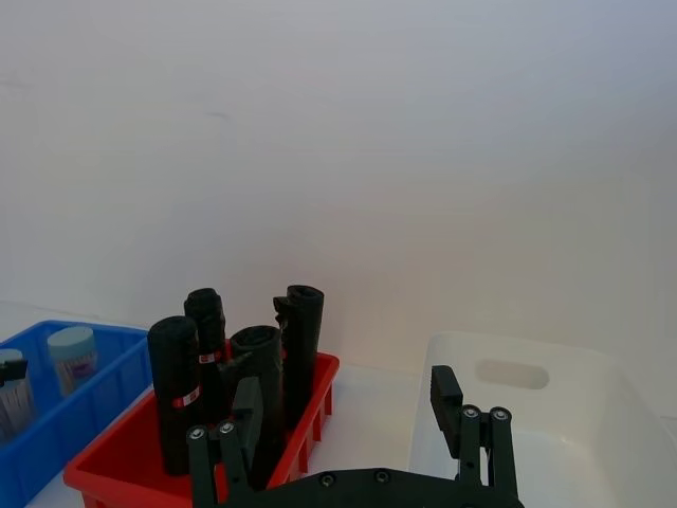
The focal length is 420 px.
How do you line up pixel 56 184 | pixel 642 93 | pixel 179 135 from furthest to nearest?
pixel 56 184
pixel 179 135
pixel 642 93

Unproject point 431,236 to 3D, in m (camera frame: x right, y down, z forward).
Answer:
(0.120, -0.023, 0.529)

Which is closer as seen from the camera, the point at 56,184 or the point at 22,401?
the point at 22,401

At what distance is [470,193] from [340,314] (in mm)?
248

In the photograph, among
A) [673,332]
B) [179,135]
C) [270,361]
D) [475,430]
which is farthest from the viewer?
[179,135]

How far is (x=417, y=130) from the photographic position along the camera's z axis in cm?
49.4

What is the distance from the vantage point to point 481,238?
0.511 meters

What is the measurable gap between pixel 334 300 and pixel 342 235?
0.098 meters

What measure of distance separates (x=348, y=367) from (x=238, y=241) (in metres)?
0.247

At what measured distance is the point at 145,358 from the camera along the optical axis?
0.539m

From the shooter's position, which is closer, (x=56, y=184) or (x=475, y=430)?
(x=475, y=430)

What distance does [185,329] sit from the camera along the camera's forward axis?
1.238 feet

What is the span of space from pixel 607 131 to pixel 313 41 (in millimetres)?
343

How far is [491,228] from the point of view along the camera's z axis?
503mm

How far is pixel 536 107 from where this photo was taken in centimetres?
44.9

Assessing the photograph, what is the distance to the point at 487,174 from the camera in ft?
1.592

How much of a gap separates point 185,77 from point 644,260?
0.608 metres

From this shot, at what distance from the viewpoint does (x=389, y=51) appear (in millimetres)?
475

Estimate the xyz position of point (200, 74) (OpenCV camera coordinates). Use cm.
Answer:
(-18.1, -23.9, 55.0)

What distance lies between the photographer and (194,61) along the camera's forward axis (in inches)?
21.53

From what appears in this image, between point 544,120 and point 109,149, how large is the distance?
594mm

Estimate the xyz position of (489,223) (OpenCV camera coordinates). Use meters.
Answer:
(0.184, -0.037, 0.502)

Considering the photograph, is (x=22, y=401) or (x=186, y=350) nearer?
(x=186, y=350)
